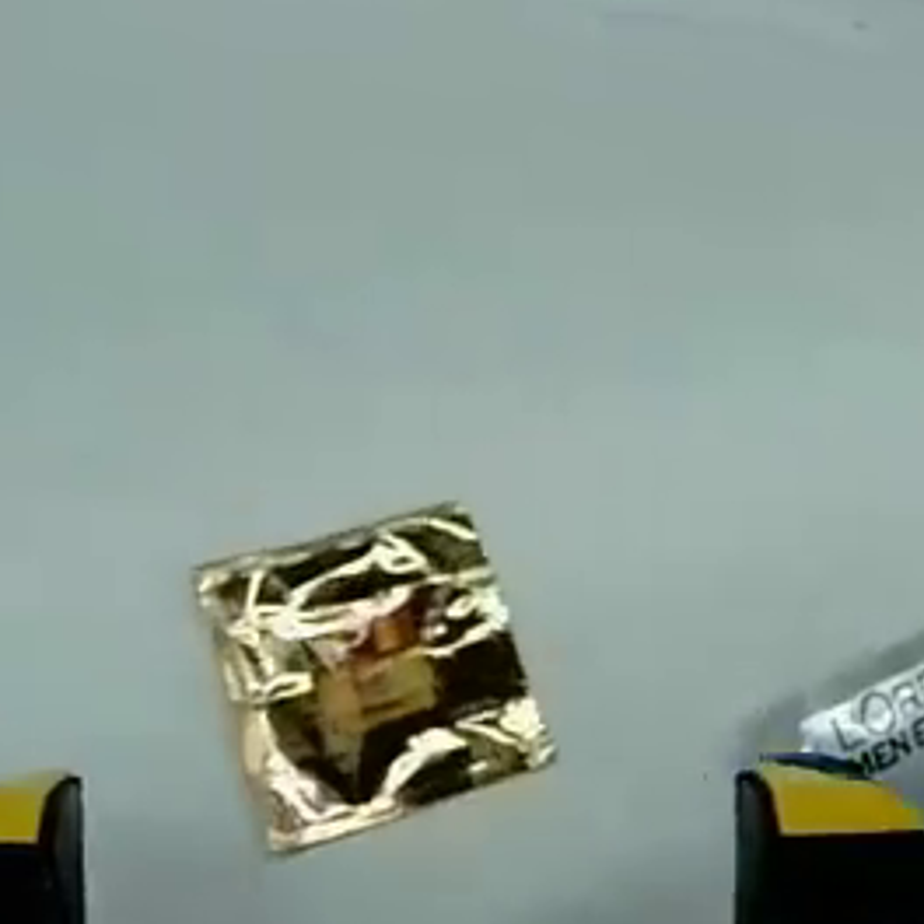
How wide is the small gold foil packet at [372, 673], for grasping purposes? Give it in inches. 2.5 inches.
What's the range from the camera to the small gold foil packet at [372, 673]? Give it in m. 0.153 meters.
